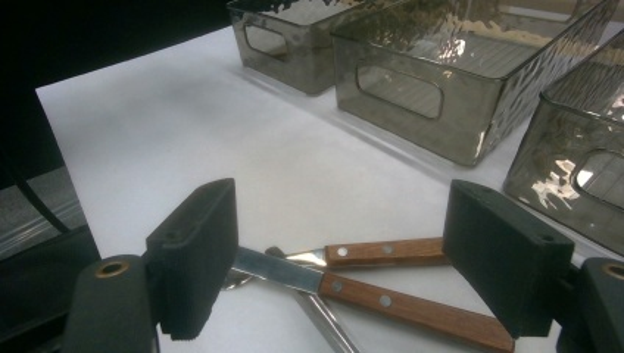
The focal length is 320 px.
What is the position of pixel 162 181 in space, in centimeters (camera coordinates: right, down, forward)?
(-12.8, 0.4, 27.5)

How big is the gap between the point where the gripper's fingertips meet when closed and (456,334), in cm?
10.2

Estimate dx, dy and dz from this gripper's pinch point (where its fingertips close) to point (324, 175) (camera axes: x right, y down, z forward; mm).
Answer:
(2, -7, 148)

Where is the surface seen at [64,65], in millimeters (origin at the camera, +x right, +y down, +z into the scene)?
(-793, -356, 1017)

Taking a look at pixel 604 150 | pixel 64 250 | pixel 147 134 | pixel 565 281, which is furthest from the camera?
pixel 147 134

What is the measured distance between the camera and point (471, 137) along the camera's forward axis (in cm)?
23.0

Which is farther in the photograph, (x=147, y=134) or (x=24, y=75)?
(x=24, y=75)

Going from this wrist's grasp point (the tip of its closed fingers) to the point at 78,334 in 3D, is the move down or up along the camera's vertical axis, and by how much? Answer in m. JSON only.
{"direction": "down", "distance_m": 0.017}

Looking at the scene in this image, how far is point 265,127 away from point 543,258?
11.03 inches

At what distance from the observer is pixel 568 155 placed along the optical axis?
178 millimetres

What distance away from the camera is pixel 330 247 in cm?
19.4

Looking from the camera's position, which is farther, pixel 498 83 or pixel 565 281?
pixel 498 83

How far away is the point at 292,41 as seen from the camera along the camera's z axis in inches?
12.86

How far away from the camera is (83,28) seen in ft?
3.24

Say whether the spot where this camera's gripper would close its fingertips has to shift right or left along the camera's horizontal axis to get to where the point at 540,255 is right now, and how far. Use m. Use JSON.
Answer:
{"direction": "right", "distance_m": 0.037}

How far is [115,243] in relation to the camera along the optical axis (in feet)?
0.75

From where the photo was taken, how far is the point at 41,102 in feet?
1.33

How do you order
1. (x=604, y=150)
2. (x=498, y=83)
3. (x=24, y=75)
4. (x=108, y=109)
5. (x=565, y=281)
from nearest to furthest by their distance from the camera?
(x=565, y=281), (x=604, y=150), (x=498, y=83), (x=108, y=109), (x=24, y=75)

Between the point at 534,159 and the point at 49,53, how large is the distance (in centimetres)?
129.0

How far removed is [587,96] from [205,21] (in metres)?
1.18

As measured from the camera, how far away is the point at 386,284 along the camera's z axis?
0.19 m

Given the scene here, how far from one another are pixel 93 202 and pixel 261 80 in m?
0.23

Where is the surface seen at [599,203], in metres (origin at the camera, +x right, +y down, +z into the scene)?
(0.160, 0.015, 0.177)

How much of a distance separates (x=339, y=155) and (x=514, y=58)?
0.27m

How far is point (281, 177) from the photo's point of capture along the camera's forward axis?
26.5cm

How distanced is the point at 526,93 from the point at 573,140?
0.09 metres
